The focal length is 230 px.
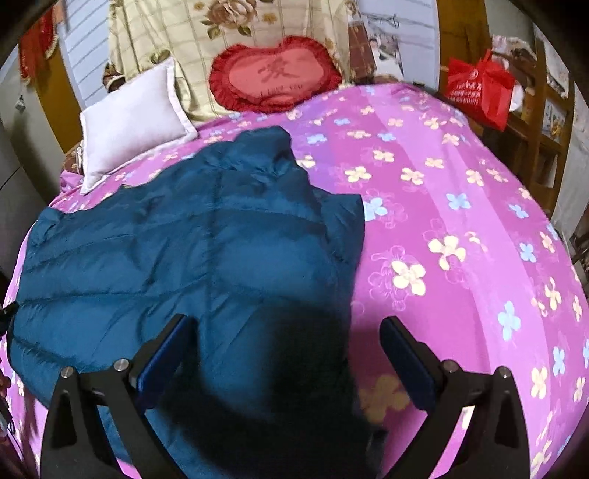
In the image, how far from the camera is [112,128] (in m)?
0.465

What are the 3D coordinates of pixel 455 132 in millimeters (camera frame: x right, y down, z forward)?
(340, -237, 303)

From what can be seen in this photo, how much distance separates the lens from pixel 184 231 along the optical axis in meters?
0.151

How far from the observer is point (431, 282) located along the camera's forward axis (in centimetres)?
17.1

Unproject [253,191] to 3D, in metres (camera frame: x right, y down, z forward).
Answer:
(-0.023, -0.043, 0.158)

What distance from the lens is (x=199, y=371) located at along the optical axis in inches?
3.79

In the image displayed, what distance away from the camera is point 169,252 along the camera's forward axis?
5.71 inches

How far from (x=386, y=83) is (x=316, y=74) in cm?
24.6

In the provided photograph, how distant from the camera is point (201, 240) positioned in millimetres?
143

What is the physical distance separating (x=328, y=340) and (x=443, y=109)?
0.629m

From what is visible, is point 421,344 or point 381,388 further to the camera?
point 381,388

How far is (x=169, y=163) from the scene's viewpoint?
42.2cm

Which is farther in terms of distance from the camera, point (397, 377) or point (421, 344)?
point (397, 377)

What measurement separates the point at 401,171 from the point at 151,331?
0.337 metres

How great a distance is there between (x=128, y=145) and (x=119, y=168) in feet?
0.242

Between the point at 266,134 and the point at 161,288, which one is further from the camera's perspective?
the point at 266,134

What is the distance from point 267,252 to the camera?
0.130 m

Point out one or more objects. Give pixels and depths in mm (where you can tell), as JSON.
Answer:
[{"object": "red bag", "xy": [478, 88]}, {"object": "white pillow", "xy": [129, 122], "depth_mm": 473}, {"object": "red heart-shaped cushion", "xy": [276, 74], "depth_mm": 566}, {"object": "bedspread", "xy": [459, 220], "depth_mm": 204}, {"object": "cream rose-print quilt", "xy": [206, 33]}]
